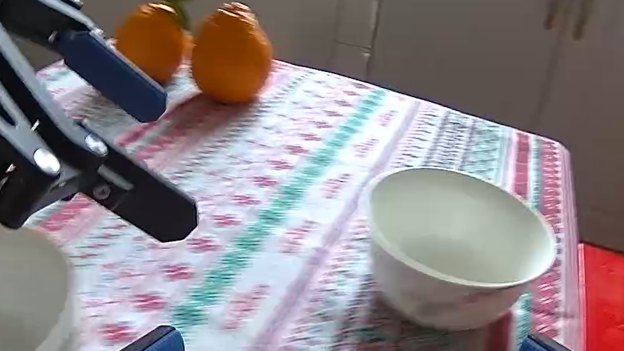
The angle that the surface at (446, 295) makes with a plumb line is 16°.
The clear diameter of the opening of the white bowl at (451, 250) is 103 mm.
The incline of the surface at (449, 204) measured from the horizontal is 55°.
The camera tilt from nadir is 59°.
